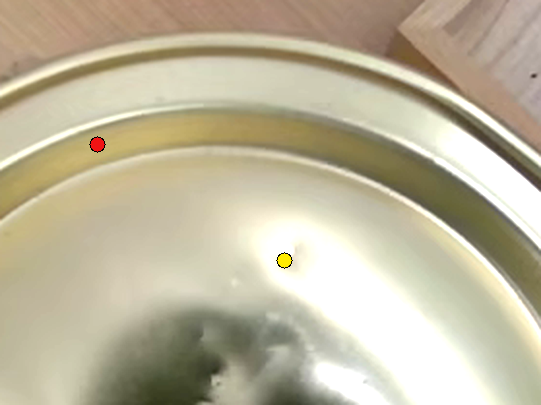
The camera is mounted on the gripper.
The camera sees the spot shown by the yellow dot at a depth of 137 mm.
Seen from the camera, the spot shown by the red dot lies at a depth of 138 mm.
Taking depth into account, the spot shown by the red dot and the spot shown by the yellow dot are 40 mm apart.
